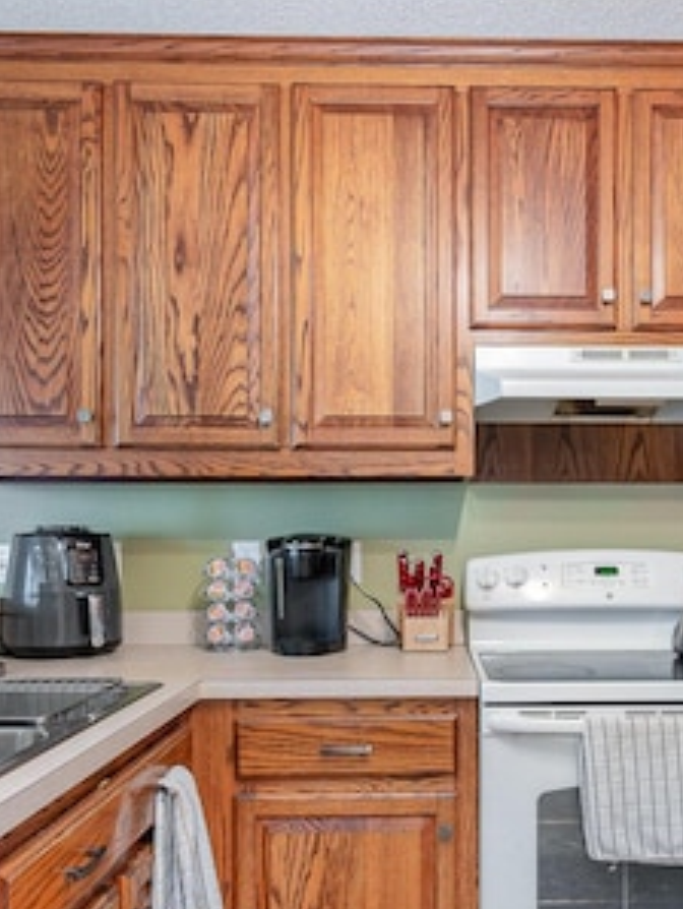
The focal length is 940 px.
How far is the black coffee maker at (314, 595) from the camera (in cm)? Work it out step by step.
Opposite edges: (309, 533), (309, 656)
True span ≈ 29.4 cm
Span in the image = 656 - 533 = 123 px
Distance from the camera = focal length × true span / span in the image = 940 × 29.4 / 123 = 224.7 cm
